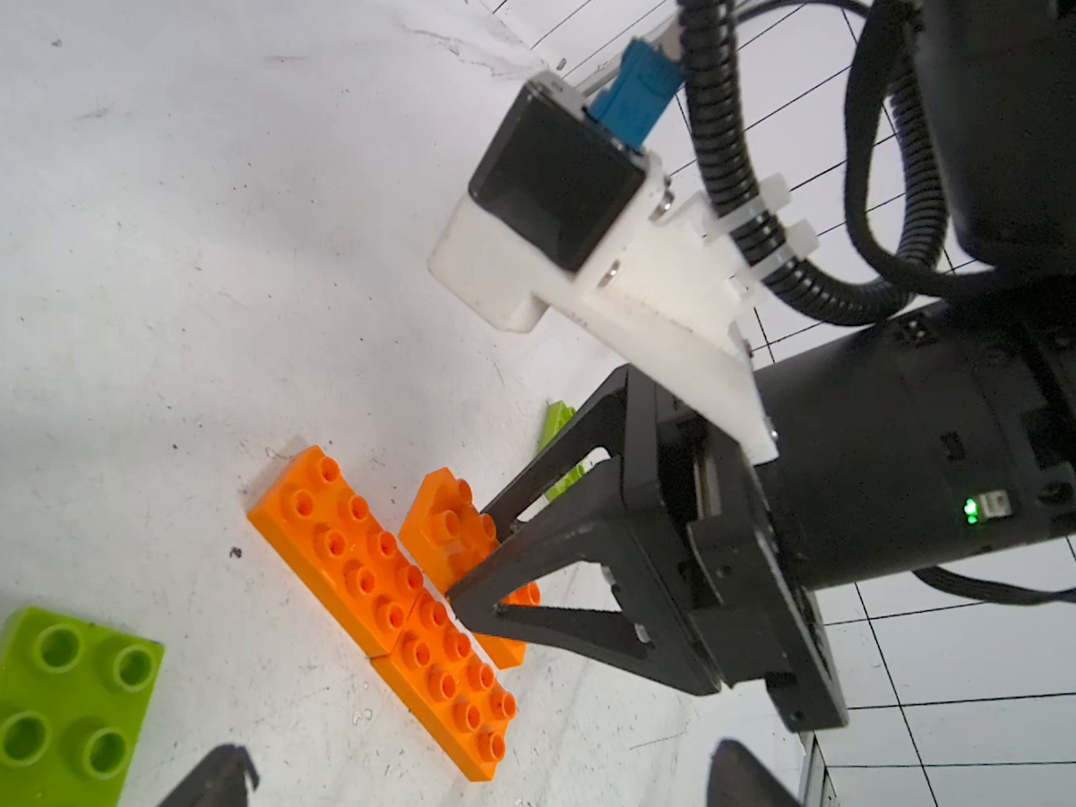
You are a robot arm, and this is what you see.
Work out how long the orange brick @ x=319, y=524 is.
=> Estimated 6.2 cm.
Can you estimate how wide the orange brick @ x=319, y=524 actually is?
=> About 3.2 cm across.
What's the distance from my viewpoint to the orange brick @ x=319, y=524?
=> The depth is 19.2 cm.
